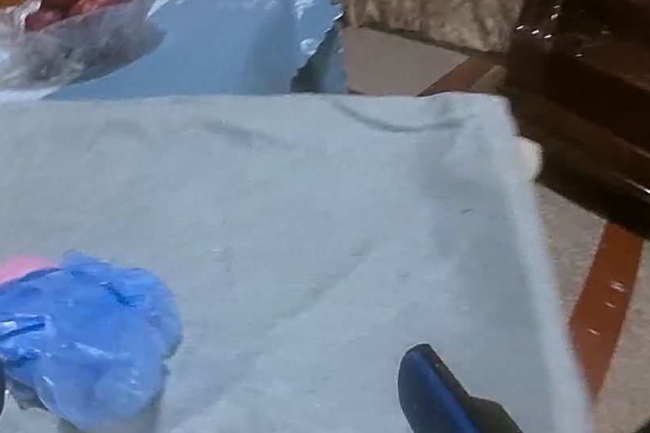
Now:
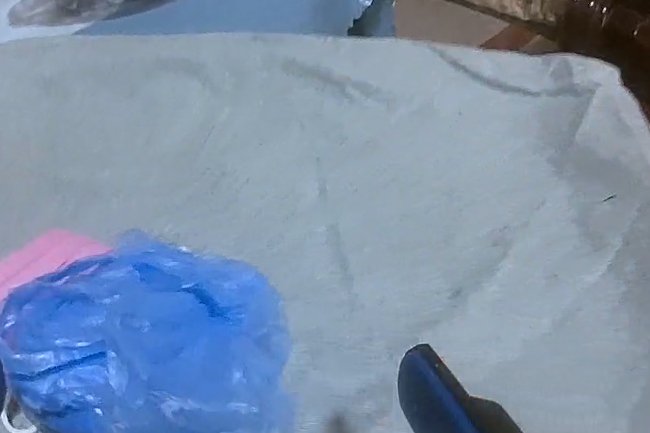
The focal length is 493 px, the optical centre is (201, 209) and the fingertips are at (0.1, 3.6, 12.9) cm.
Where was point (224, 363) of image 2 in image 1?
[123, 330]
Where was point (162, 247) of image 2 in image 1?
[92, 261]
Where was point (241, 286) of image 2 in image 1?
[140, 284]
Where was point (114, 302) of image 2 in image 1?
[53, 290]
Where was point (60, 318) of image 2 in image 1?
[18, 301]
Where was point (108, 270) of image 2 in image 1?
[51, 272]
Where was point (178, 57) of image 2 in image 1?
[123, 118]
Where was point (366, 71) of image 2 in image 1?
[270, 123]
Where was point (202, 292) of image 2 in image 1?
[113, 287]
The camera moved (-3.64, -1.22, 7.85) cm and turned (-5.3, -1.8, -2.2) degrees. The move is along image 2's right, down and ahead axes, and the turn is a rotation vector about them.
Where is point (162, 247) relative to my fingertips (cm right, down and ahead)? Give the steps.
Same point in image 1: (92, 261)
Lens distortion: too large to triangulate
Estimated depth ≈ 16.8 cm
Right of the camera = (x − centre x) × depth ÷ focal length = (162 − 201) × 16.8 ÷ 493 = -1.3 cm
Down from the camera = (y − centre y) × depth ÷ focal length = (247 − 209) × 16.8 ÷ 493 = 1.3 cm
From the fingertips = (right, down, depth) − fingertips = (-1.3, 1.3, 16.8) − (0.1, 3.6, 12.9) = (-1.4, -2.3, 3.9) cm
Would closing now pinch that exact spot? no
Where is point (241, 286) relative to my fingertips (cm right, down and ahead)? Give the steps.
Same point in image 1: (140, 284)
Lens distortion: small
Corrected for the turn = (140, 284) rotated by (5.3, 1.8, 2.2) degrees = (154, 236)
Shift in x = 154 − 241 = -87 px
Pixels from centre = 154 − 201 = -47 px
Depth = (focal length × move right − pixels from centre × move ahead) ÷ shift = (493 × (-3.64) − (-47) × 7.85) ÷ (-87) = (-1794.52 − (-368.95)) ÷ (-87) = -1425.57 ÷ (-87) = 16.4 cm
Right of the camera = (x − centre x) × depth ÷ focal length = (241 − 201) × 16.4 ÷ 493 = 1.3 cm
Down from the camera = (y − centre y) × depth ÷ focal length = (286 − 209) × 16.4 ÷ 493 = 2.6 cm
From the fingertips = (right, down, depth) − fingertips = (1.3, 2.6, 16.4) − (0.1, 3.6, 12.9) = (1.2, -1.0, 3.5) cm
Would closing now pinch that exact spot? no
